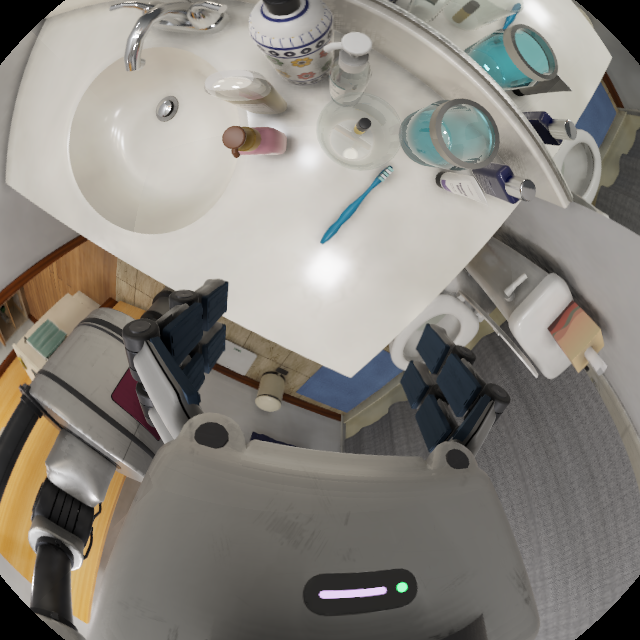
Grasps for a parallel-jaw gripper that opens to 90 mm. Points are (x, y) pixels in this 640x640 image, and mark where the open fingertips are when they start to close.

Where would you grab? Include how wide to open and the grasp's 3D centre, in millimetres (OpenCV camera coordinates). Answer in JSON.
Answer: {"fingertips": [[344, 197], [363, 213]], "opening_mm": 37, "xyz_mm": [51, -169, 336]}

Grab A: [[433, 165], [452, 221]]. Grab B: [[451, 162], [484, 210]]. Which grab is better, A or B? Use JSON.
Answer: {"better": "B", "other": "misses"}

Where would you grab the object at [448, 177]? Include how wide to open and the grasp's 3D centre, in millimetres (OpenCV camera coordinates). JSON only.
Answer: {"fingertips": [[458, 168], [474, 207]], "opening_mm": 55, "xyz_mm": [179, -161, 234]}

